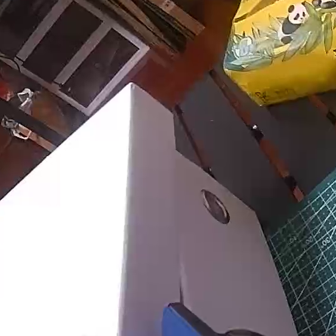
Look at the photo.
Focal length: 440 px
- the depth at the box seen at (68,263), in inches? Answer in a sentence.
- The z-distance from the camera to the box seen at (68,263) is 7.4 in.
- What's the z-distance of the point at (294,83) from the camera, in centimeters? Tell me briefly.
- The depth of the point at (294,83) is 34.3 cm.
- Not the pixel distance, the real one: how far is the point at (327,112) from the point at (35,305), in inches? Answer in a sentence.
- The actual distance between the point at (327,112) and the point at (35,305) is close to 10.3 in.
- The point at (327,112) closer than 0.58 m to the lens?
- Yep.
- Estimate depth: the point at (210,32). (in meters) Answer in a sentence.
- The point at (210,32) has a depth from the camera of 1.612 m.
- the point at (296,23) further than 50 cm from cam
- Nope.
